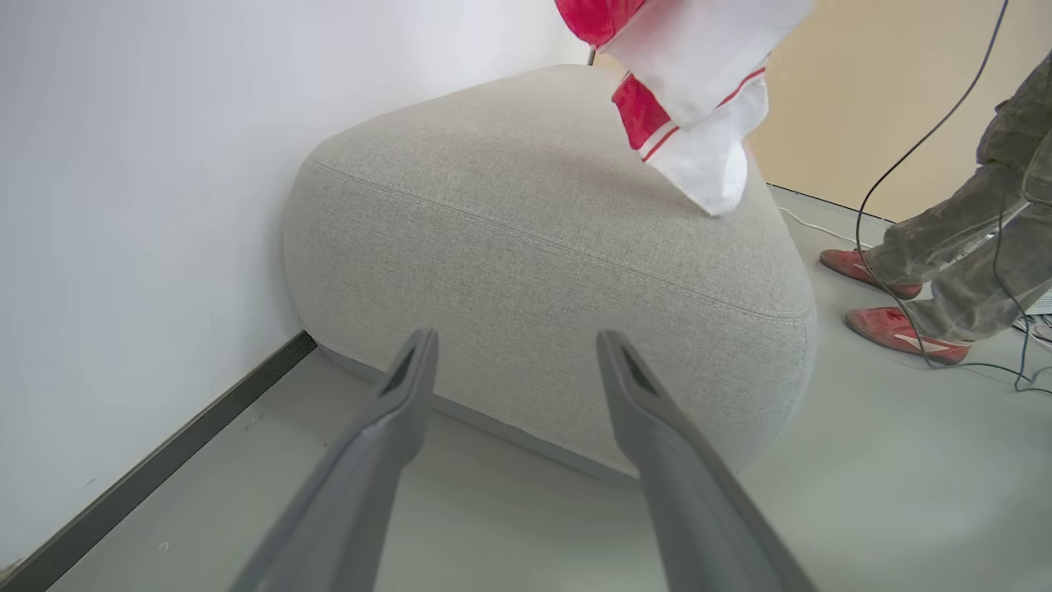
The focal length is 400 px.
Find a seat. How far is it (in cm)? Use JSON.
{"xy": [542, 247], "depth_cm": 34.0}
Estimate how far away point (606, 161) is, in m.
0.418
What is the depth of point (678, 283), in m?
0.325
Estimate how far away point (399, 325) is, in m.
0.408
